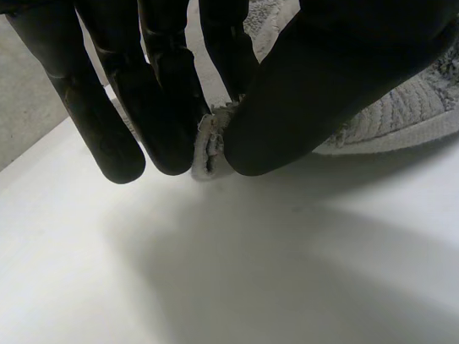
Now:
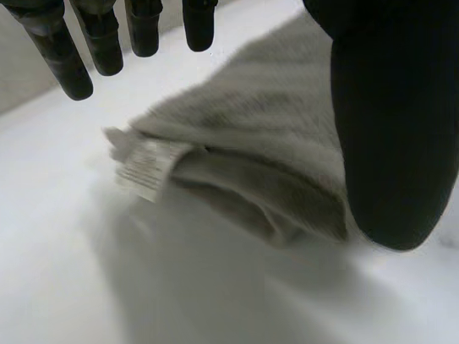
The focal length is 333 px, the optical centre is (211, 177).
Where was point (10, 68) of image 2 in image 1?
out of view
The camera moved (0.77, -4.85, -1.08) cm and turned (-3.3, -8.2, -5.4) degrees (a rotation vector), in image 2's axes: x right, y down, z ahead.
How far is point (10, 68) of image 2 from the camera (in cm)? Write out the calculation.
Match in image 1: out of view, so can't triangulate
Depth by eye ≈ 54.2 cm
